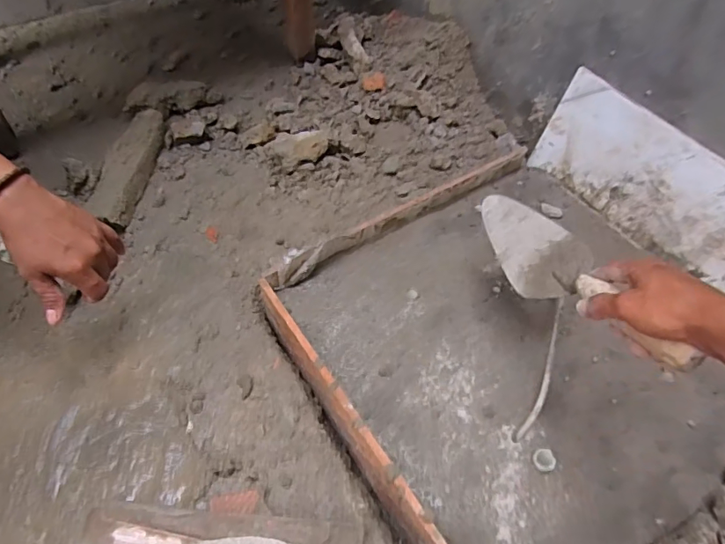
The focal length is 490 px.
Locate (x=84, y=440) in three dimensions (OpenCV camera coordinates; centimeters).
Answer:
(-33.0, 19.9, 56.0)

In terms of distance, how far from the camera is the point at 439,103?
0.938 m

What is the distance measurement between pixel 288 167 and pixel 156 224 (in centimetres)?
24.0

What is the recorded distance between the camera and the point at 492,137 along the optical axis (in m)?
0.916

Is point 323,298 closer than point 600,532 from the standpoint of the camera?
No

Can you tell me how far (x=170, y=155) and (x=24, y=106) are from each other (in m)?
0.338

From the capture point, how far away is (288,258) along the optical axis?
0.654 meters

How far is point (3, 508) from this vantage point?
50.9 cm

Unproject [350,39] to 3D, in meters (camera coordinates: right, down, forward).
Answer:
(-0.026, -0.478, 1.006)

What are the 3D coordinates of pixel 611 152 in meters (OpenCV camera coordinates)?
(0.374, -0.180, 0.763)

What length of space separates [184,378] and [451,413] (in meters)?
0.337

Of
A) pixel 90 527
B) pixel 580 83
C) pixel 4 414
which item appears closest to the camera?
pixel 90 527

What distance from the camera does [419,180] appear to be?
86.7 cm

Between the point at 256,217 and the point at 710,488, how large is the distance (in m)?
0.678

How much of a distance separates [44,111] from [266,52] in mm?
467

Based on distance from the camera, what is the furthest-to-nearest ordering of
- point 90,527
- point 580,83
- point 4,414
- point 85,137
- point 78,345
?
point 85,137 > point 580,83 > point 78,345 > point 4,414 > point 90,527

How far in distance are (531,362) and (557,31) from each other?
0.514 meters

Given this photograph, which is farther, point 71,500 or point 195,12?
point 195,12

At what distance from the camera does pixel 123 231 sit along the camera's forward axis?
0.739 m

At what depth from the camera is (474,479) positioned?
1.760 feet

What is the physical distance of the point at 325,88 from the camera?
1003 mm

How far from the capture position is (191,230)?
763 mm

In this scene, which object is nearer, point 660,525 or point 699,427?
point 660,525
